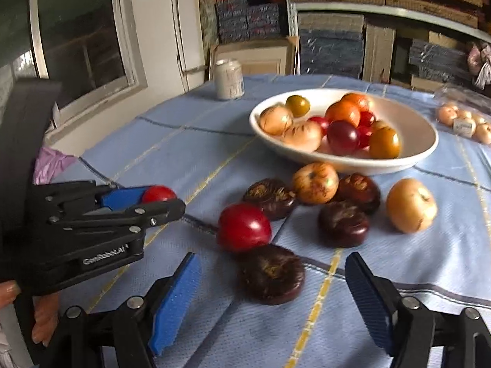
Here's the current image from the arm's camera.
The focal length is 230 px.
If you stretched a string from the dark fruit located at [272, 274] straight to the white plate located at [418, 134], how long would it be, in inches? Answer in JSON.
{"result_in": 11}

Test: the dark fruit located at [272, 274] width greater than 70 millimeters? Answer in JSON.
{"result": false}

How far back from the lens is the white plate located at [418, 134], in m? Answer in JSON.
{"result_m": 0.27}

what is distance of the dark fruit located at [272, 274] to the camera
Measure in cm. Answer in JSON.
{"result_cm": 14}

